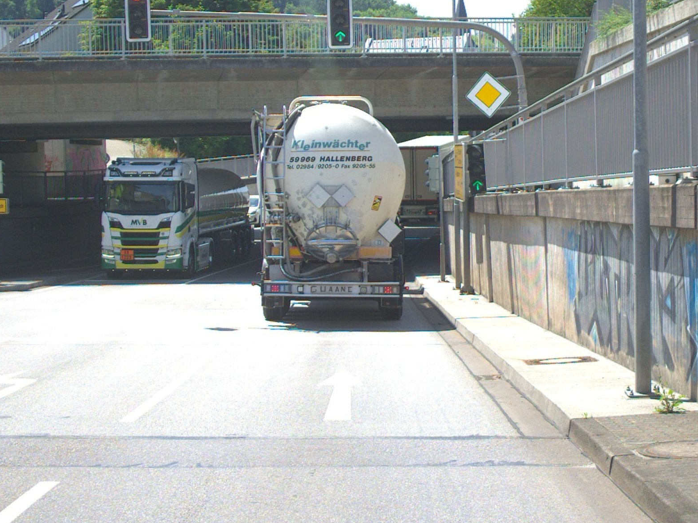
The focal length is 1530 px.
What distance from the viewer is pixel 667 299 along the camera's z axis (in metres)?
13.6

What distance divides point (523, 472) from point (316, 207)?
600 inches

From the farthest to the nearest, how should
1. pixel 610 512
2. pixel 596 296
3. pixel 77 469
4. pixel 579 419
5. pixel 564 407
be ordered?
1. pixel 596 296
2. pixel 564 407
3. pixel 579 419
4. pixel 77 469
5. pixel 610 512

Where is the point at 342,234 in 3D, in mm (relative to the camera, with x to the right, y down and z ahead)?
(-95, -438, 24774)

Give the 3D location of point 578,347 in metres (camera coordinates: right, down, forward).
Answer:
(2.78, 1.04, 18.51)

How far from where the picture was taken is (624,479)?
9.47 meters

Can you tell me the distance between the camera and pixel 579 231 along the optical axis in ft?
63.5

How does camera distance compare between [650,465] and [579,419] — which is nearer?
[650,465]

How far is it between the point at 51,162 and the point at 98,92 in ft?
65.3

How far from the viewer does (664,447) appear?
10.1 m

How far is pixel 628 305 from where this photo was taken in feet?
51.8

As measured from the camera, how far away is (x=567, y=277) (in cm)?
2070

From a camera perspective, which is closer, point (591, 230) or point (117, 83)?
point (591, 230)

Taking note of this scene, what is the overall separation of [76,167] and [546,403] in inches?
2319

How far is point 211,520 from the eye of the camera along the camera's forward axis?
836cm

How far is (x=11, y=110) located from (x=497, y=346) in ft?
100

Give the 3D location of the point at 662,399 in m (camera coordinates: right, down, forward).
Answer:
(2.52, 1.10, 12.22)

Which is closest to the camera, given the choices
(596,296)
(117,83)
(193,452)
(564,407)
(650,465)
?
(650,465)

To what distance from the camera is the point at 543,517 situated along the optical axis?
841 cm

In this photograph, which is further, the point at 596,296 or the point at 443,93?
the point at 443,93

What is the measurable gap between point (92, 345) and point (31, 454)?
1054 centimetres

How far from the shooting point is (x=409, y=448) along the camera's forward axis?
11.2 m

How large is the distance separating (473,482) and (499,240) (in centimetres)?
2081
